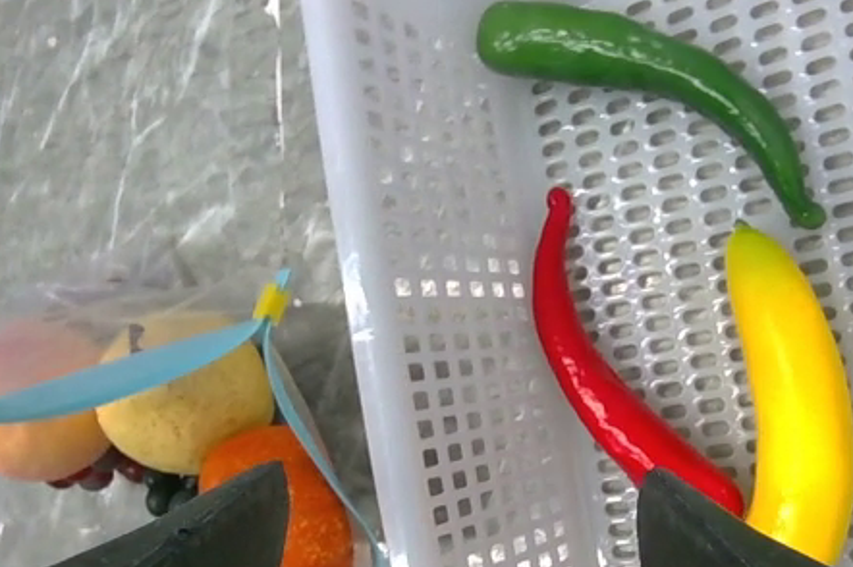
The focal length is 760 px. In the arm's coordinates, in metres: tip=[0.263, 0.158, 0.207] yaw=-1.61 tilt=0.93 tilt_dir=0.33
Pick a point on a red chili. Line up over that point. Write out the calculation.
Red chili: pixel (620, 423)
Where the gripper would land: (660, 426)
Offset right in the picture ≈ -0.015 m
Offset up in the picture ≈ 0.001 m
Picture right, in the arm's axes = (cos(yaw), sin(yaw)) = (cos(-1.61), sin(-1.61)) = (-0.039, -0.999)
Picture up, in the arm's axes = (-sin(yaw), cos(yaw)) = (0.999, -0.039)
Move = offset right × picture right + offset up × picture up = -0.015 × (-0.039, -0.999) + 0.001 × (0.999, -0.039) = (0.002, 0.015) m
Goal = tip + move = (0.263, 0.158) + (0.002, 0.015) = (0.265, 0.173) m
Length of the move = √(0.002² + 0.015²) = 0.015 m
Already lined up (within 0.02 m)? 0.015 < 0.02, so yes
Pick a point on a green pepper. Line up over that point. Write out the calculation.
Green pepper: pixel (566, 43)
Where the gripper would land: (660, 426)
Offset right in the picture ≈ -0.037 m
Offset up in the picture ≈ 0.153 m
Picture right, in the arm's axes = (cos(yaw), sin(yaw)) = (cos(-1.61), sin(-1.61)) = (-0.039, -0.999)
Picture up, in the arm's axes = (-sin(yaw), cos(yaw)) = (0.999, -0.039)
Move = offset right × picture right + offset up × picture up = -0.037 × (-0.039, -0.999) + 0.153 × (0.999, -0.039) = (0.154, 0.031) m
Goal = tip + move = (0.263, 0.158) + (0.154, 0.031) = (0.417, 0.189) m
Length of the move = √(0.154² + 0.031²) = 0.157 m
Already lined up (within 0.02 m)? 0.157 ≥ 0.02, so no
